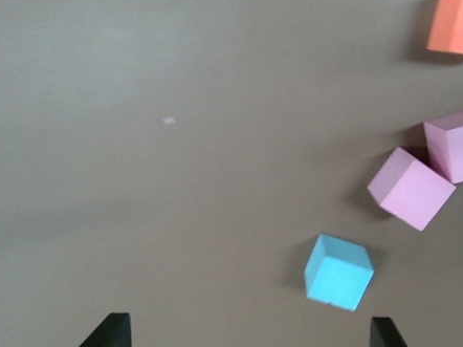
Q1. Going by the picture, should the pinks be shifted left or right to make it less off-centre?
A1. left

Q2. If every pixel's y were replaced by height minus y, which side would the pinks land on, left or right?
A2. right

